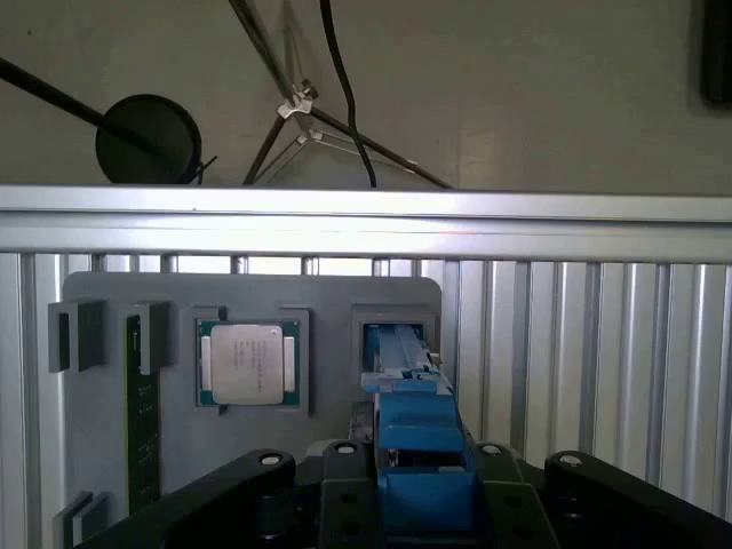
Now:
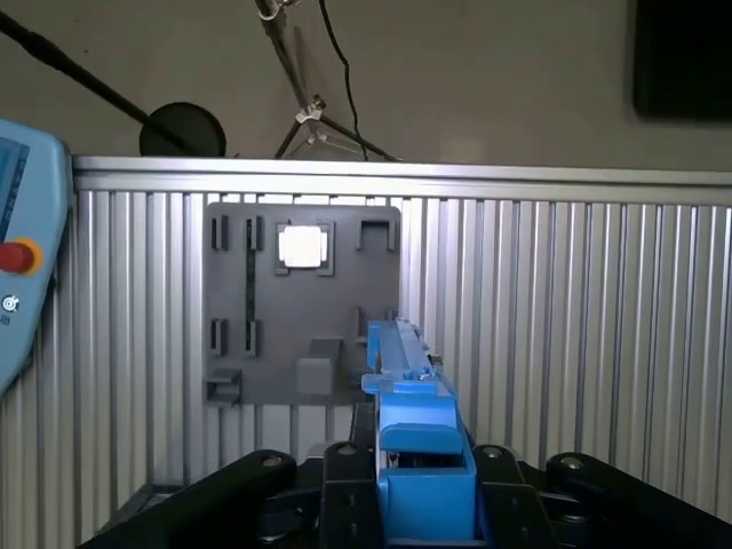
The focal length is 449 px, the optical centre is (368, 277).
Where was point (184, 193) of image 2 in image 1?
[25, 255]
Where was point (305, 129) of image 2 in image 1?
[293, 126]
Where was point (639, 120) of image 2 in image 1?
[708, 111]
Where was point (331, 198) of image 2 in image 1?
[304, 261]
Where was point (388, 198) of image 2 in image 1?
[413, 261]
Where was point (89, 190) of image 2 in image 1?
out of view
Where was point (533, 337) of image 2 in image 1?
hidden
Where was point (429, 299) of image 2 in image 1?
hidden
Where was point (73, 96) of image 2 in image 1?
[14, 88]
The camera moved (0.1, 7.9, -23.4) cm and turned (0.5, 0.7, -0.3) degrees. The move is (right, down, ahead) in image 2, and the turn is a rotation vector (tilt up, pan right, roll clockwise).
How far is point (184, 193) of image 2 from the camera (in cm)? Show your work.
Match in image 1: (25, 255)
Lens distortion: small
Without the rotation = (25, 255) rotated by (-0.5, -0.7, 0.3) degrees = (16, 257)
Shift in x = 16 - 184 = -168 px
Pixels from centre = 16 - 368 = -352 px
Depth = (focal length · move right - pixels from centre · move ahead) / shift = (449 · 0.1 - (-352) · (-23.4)) / (-168) = (44.9 - 8236.8) / (-168) = -8191.9 / (-168) = 48.8 cm
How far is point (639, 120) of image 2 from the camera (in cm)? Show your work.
Match in image 1: (708, 111)
Lens distortion: small
Without the rotation = (708, 111) rotated by (-0.5, -0.7, 0.3) degrees = (699, 119)
Shift in x = 699 - 639 = 60 px
Pixels from centre = 699 - 368 = 331 px
Depth = (focal length · move right - pixels from centre · move ahead) / shift = (449 · 0.1 - 331 · (-23.4)) / 60 = (44.9 - (-7745.4)) / 60 = 7790.3 / 60 = 129.8 cm
